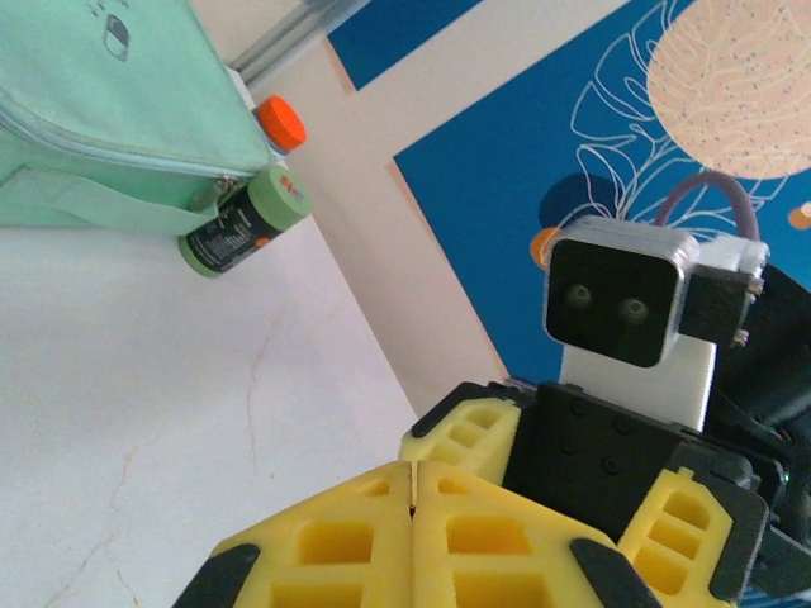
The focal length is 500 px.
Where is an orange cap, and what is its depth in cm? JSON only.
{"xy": [280, 120], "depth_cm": 46.4}
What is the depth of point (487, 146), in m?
0.678
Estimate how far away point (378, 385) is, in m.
0.623
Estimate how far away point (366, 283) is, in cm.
74.2
